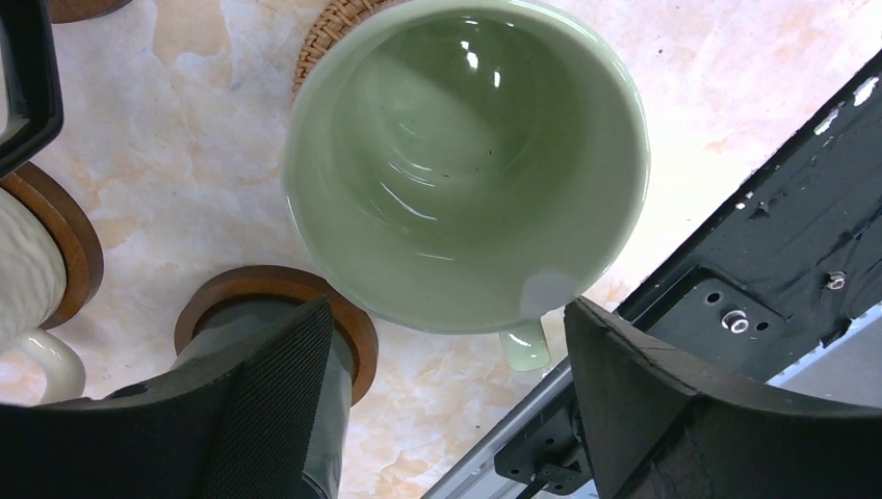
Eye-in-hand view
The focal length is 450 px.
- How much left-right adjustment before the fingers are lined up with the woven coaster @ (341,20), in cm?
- Left 4.0 centimeters.
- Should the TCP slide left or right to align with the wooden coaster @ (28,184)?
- Left.
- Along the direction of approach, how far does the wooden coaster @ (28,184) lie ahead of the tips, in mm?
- Approx. 63 millimeters.
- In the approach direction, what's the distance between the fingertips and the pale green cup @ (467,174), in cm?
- Approx. 6.4 centimeters.
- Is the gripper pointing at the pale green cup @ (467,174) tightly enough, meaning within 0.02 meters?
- Yes.
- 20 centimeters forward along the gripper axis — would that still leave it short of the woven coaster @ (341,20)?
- No.
